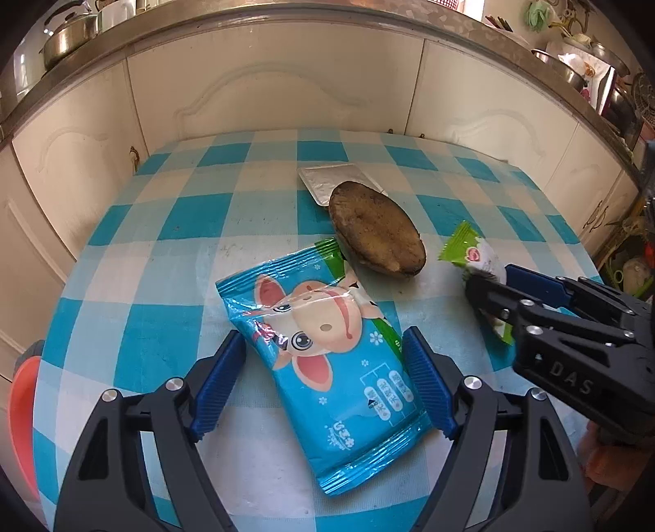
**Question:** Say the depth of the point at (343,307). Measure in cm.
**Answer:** 11.8

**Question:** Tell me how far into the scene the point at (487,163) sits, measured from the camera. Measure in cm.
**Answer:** 30.7

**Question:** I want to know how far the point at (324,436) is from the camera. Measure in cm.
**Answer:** 8.2

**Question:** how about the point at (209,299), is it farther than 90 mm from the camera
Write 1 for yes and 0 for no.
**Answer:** 1

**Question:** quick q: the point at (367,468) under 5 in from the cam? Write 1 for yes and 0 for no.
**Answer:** 1

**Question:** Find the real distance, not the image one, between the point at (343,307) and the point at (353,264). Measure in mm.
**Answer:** 47

